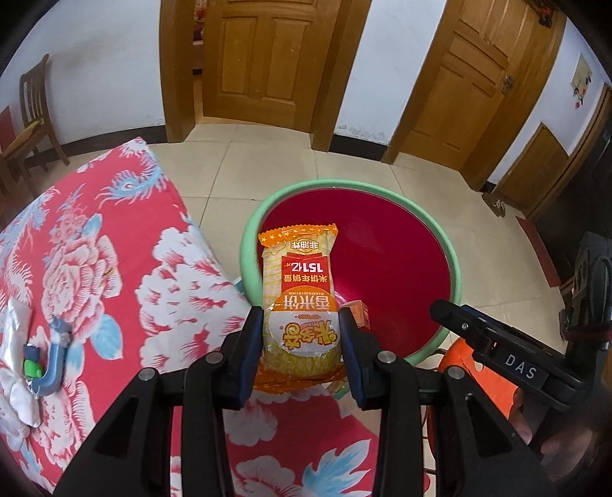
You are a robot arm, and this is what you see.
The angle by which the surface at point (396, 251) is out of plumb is 1 degree.
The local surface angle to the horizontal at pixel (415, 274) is 89 degrees.
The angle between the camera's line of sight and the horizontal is 52 degrees.
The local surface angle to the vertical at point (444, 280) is 3 degrees.
